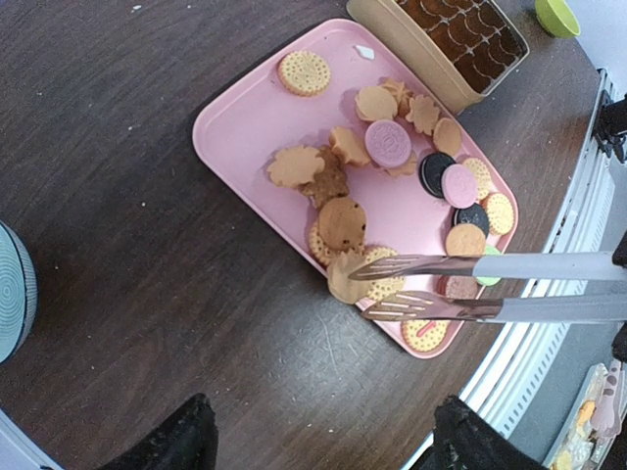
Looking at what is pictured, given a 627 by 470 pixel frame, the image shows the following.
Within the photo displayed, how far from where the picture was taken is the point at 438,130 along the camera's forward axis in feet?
1.003

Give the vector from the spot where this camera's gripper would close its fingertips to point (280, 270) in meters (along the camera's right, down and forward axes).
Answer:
(-0.035, -0.032, 0.172)

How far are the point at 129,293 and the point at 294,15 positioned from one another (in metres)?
0.308

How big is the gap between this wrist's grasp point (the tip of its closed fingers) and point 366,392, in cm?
20.8

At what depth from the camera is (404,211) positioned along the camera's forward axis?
0.982 ft

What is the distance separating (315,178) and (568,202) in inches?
15.84

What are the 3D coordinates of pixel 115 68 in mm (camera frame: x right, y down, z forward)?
(-188, -160, 229)

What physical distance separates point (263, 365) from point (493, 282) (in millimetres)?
240

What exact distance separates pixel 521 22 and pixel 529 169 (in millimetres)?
311

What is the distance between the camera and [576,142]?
1.408 ft

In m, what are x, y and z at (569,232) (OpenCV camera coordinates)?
(0.367, -0.018, 0.396)

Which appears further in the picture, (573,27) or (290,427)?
(573,27)

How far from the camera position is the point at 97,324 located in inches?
8.48

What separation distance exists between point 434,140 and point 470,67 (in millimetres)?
99

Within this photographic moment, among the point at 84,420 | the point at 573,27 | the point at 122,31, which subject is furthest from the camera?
the point at 573,27

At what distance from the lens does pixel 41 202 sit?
0.205 metres

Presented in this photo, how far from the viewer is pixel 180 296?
23.9 cm

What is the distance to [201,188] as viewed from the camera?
250 mm

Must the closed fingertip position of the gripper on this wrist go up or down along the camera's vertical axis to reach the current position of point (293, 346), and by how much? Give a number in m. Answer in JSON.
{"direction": "down", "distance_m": 0.030}

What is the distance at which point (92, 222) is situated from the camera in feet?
0.722

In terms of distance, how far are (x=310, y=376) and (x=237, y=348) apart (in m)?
0.066

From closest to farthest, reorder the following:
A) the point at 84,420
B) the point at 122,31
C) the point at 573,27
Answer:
1. the point at 84,420
2. the point at 122,31
3. the point at 573,27

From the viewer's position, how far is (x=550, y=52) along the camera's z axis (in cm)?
44.0

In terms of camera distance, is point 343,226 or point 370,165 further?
point 370,165

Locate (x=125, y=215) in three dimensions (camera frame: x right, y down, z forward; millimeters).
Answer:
(-155, -23, 229)

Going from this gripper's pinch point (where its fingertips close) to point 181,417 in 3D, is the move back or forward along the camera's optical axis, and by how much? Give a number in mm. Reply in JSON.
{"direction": "back", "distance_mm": 18}

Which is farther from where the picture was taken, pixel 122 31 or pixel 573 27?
pixel 573 27
